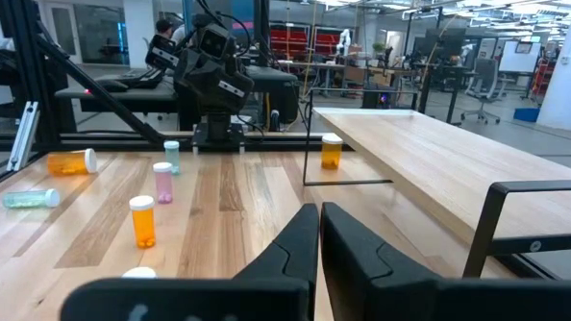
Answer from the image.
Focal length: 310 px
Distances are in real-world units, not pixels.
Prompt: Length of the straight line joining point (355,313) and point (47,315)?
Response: 0.339 m

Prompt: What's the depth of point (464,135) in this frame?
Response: 0.417 m

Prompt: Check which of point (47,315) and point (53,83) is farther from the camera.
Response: point (53,83)

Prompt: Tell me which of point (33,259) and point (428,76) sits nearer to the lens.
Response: point (33,259)

